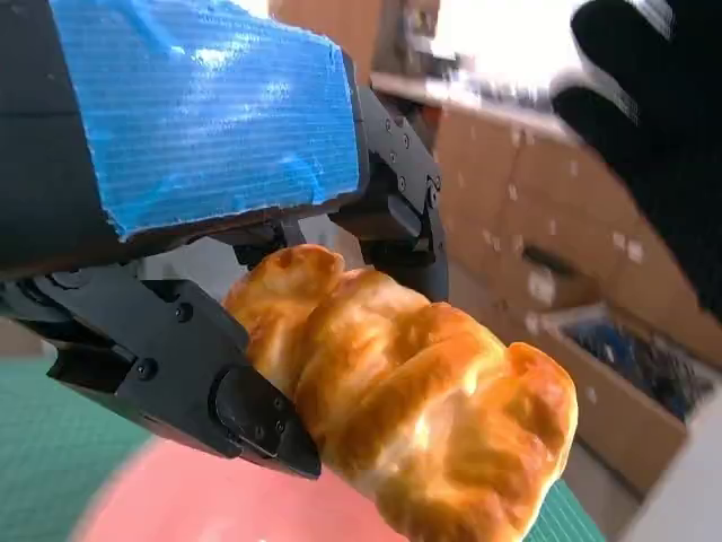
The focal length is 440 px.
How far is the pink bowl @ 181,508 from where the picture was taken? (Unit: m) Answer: 0.26 m.
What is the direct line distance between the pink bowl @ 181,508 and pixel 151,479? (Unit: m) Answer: 0.03 m.
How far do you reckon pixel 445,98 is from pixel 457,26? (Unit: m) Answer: 0.55 m.
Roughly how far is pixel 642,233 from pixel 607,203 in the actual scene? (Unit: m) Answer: 0.19 m.
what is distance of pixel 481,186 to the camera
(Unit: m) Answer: 2.37 m.
